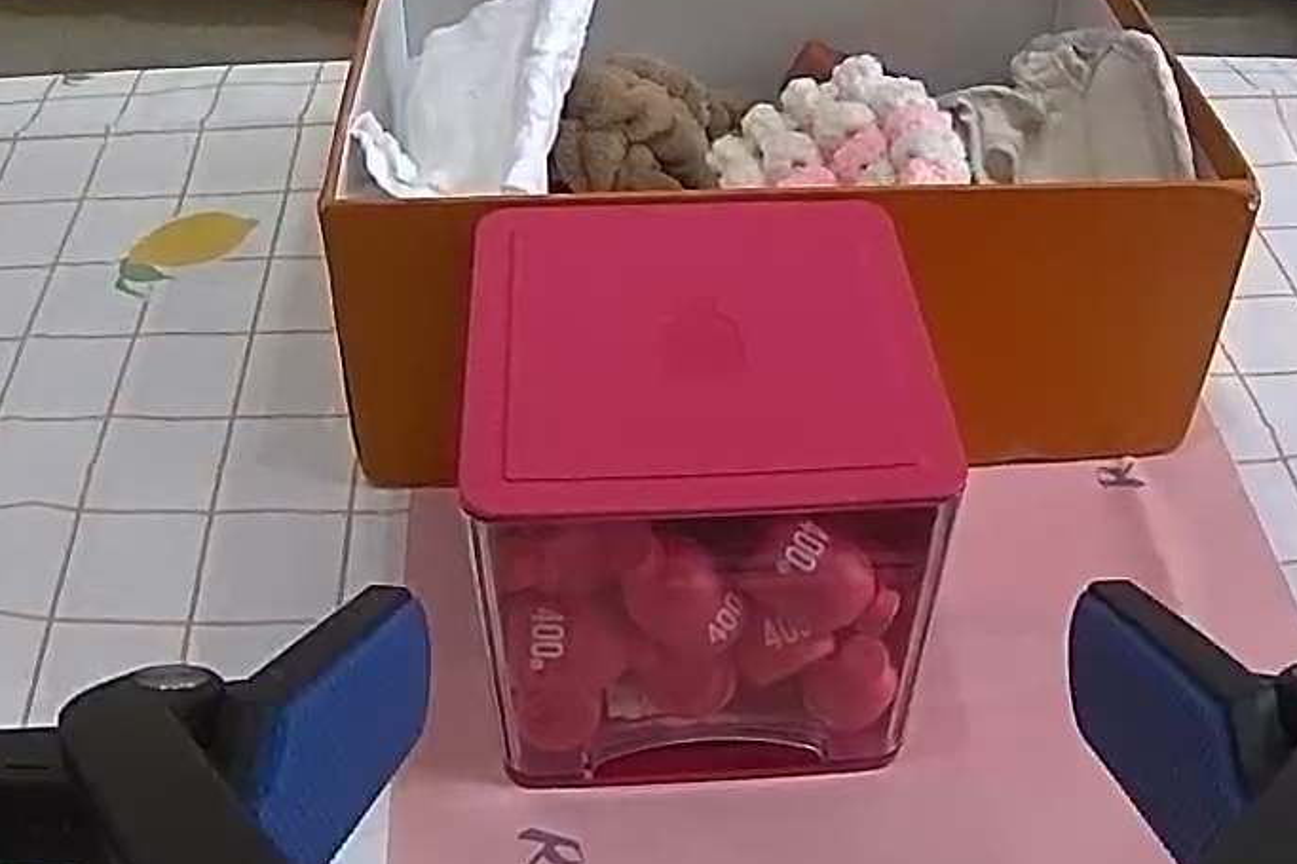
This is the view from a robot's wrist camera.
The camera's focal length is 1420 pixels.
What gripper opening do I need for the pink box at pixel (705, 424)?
about 11.6 centimetres
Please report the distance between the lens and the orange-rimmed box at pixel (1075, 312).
about 45.0 centimetres
